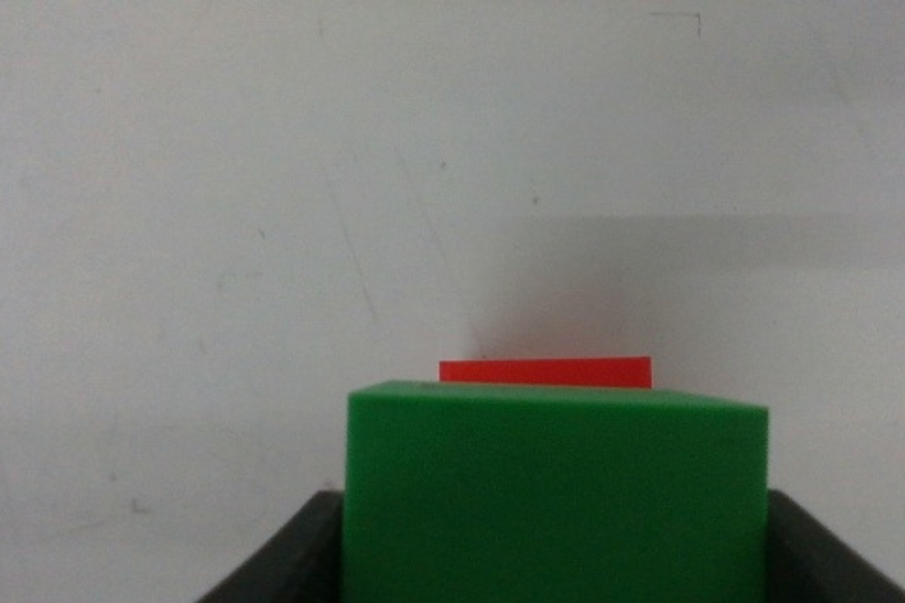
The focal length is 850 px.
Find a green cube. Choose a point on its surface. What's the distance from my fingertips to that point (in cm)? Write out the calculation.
Where the fingertips would meet: at (532, 571), depth ≈ 11.9 cm
Green cube: at (556, 508), depth ≈ 10.5 cm
Ahead = object depth - fingertip depth = 10.5 - 11.9 = -1.4 cm
Right of the fingertips ≈ 0.2 cm
Down from the fingertips ≈ -1.2 cm
Straight-line distance = sqrt(ahead^2 + right^2 + down^2) = sqrt((-1.4)^2 + 0.2^2 + (-1.2)^2) = 1.9 cm
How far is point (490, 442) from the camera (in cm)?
10.5
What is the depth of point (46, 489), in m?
0.242
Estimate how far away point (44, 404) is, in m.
0.246
